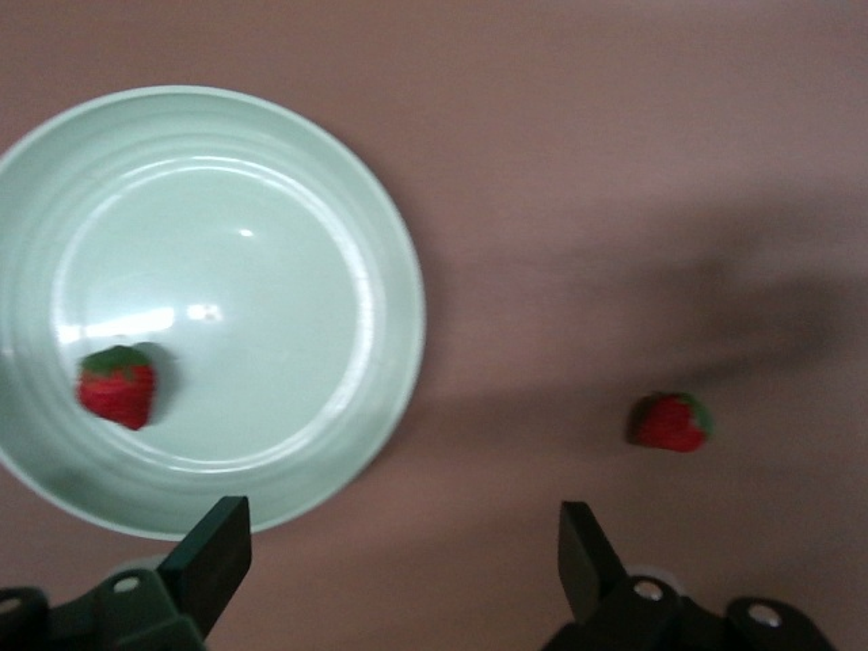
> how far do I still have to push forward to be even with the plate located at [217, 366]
91 millimetres
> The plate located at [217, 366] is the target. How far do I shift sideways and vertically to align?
Left: 96 millimetres, up: 37 millimetres
